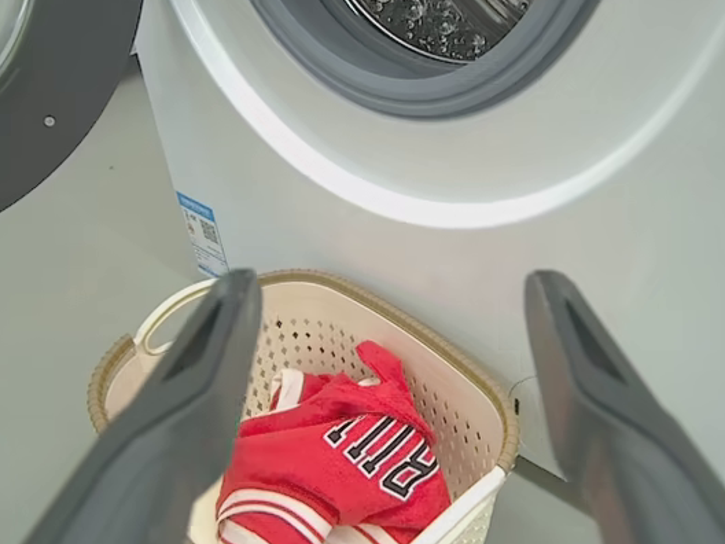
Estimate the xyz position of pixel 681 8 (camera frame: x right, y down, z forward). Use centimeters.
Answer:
(15.9, -13.2, 33.7)

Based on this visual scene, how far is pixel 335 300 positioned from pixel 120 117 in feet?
3.092

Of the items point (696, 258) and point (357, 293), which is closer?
point (696, 258)

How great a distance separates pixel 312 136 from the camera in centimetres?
55.1

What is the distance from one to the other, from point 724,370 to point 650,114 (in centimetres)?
16.3

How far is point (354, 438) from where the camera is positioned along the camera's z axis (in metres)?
0.487

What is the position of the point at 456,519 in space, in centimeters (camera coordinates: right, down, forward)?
(5.5, 14.8, 40.0)

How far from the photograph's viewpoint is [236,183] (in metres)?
0.645

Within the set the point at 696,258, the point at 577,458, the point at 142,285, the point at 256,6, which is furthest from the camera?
the point at 142,285

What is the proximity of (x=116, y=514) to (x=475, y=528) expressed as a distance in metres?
0.398

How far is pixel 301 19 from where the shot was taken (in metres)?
0.508

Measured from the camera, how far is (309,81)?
526 millimetres

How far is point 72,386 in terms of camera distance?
733 mm

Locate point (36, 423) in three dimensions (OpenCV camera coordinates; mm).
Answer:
(-337, 156, 692)

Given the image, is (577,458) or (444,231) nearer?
(577,458)

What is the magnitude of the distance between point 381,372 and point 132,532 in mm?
488

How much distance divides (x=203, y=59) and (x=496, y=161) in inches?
10.75

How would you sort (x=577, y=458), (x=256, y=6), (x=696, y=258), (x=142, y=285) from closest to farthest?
1. (x=577, y=458)
2. (x=696, y=258)
3. (x=256, y=6)
4. (x=142, y=285)

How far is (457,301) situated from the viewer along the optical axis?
52.1 cm

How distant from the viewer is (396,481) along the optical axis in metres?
0.491

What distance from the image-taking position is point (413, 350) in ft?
1.772

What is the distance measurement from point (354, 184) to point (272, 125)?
91 millimetres
